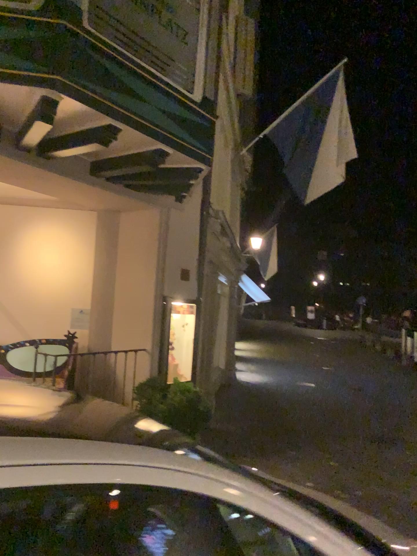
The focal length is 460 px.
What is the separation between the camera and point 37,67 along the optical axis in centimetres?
294

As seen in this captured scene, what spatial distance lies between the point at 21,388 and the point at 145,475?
619 mm

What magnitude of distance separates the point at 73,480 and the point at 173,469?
0.74 feet

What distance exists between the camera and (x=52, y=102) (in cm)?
306

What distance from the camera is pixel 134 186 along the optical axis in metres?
4.64

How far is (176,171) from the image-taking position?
4344 millimetres

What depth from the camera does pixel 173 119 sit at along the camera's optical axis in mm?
3889

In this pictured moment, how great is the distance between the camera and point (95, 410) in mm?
1171

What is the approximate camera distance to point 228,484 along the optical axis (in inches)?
41.7

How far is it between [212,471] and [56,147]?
3.23 meters

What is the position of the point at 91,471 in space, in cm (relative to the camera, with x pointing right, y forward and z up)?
(-23, 90, -39)

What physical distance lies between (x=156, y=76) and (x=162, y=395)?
2875mm

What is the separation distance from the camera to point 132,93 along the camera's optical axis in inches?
137

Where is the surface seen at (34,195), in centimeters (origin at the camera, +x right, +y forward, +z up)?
(-181, 485, 80)

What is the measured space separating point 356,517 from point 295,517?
40.9 inches

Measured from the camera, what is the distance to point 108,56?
327cm

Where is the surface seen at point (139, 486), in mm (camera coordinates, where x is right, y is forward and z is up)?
(-140, 943, -438)
